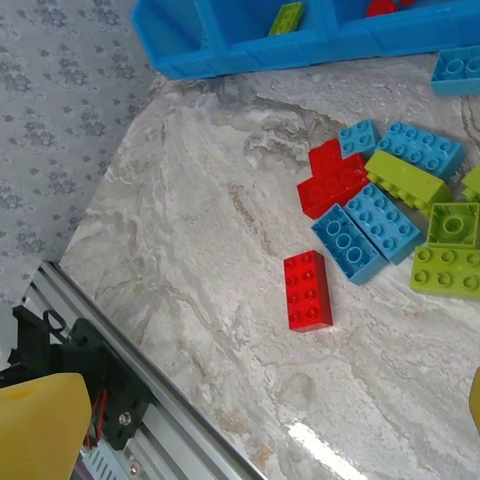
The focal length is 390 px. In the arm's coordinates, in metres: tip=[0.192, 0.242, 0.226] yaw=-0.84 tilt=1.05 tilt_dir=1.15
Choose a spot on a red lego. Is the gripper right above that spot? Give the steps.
Red lego: at (304, 270)
Where the gripper would land: (471, 415)
Error right in the image ≈ -0.103 m
Error up in the image ≈ 0.119 m
Image right, in the arm's axes = (cos(yaw), sin(yaw)) = (cos(-0.84), sin(-0.84)) = (0.667, -0.745)
Image up, in the arm's axes = (-sin(yaw), cos(yaw)) = (0.745, 0.667)
Move = error right · image right + error up · image up = -0.103 · (0.667, -0.745) + 0.119 · (0.745, 0.667) = (0.020, 0.156) m
New position = tip + move = (0.192, 0.242) + (0.020, 0.156) = (0.212, 0.398) m
Length of the move = √(0.020² + 0.156²) = 0.157 m
Lined up (within 0.02 m)? 0.157 ≥ 0.02, so no
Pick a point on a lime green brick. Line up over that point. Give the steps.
Lime green brick: at (452, 272)
Where the gripper would land: (471, 415)
Error right in the image ≈ 0.012 m, ignoring height (the point only appears left of the landing spot because of the viewpoint)
Error up in the image ≈ 0.088 m
Image right, in the arm's axes = (cos(yaw), sin(yaw)) = (cos(-0.84), sin(-0.84)) = (0.667, -0.745)
Image up, in the arm's axes = (-sin(yaw), cos(yaw)) = (0.745, 0.667)
Move = error right · image right + error up · image up = 0.012 · (0.667, -0.745) + 0.088 · (0.745, 0.667) = (0.074, 0.050) m
New position = tip + move = (0.192, 0.242) + (0.074, 0.050) = (0.266, 0.292) m
Length of the move = √(0.074² + 0.050²) = 0.089 m
Lined up before the move (within 0.02 m)? 0.089 ≥ 0.02, so no
